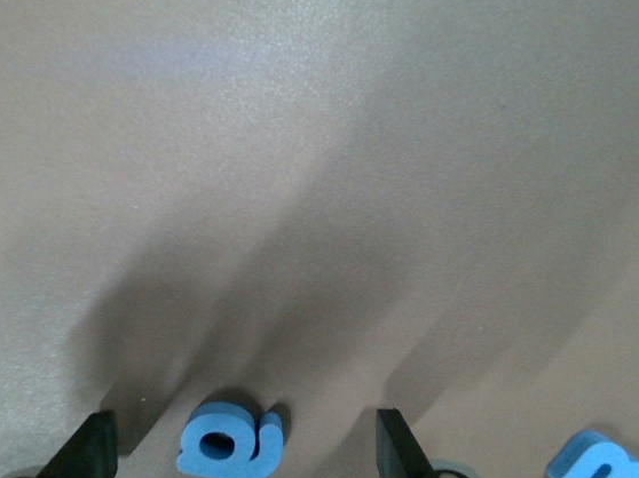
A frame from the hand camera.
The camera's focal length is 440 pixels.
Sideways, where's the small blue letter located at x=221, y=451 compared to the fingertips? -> Best guess: 7 mm to the left.
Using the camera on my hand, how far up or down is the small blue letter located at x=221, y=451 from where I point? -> Go 3 mm down.
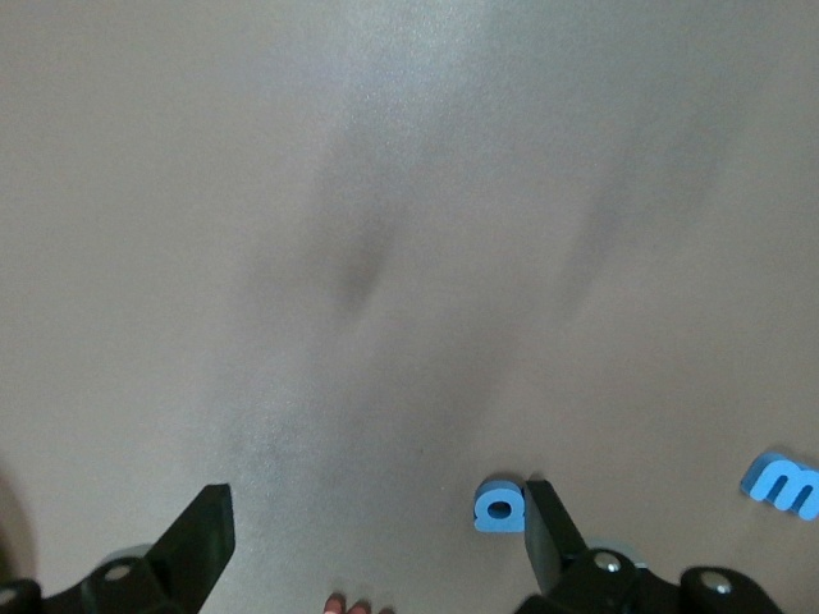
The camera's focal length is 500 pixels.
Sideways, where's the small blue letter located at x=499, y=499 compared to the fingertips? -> Best guess: 52 mm to the right.
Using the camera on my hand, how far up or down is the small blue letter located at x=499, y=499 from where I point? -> Go 38 mm down.
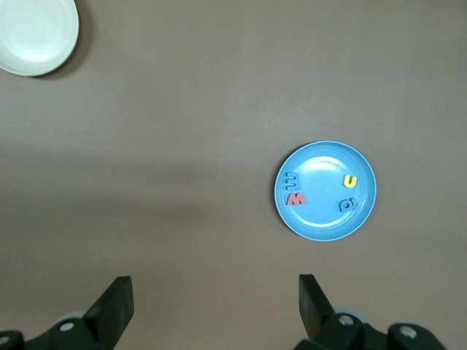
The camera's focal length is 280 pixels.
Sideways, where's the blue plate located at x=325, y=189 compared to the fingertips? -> Best guess: 193 mm to the right.
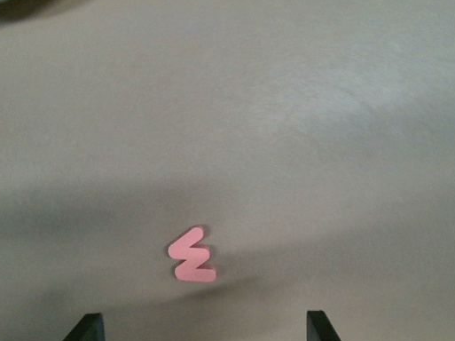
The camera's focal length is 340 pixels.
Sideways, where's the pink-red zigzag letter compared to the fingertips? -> Best guess: 11 mm to the left.
